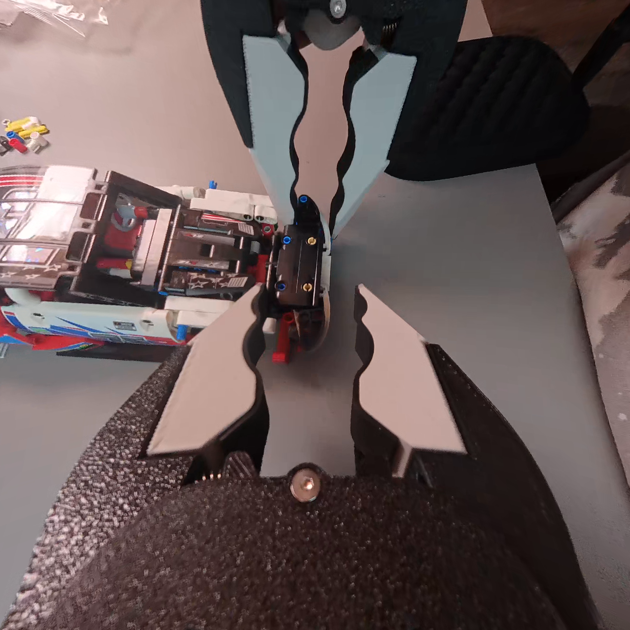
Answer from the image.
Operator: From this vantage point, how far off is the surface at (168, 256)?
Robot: 15.2 cm
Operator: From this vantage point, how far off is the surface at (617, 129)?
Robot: 30.1 cm
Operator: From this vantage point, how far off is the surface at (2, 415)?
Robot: 18.0 cm
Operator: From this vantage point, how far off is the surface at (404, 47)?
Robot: 10.3 cm
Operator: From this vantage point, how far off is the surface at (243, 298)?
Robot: 12.0 cm
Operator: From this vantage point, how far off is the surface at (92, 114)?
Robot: 25.1 cm
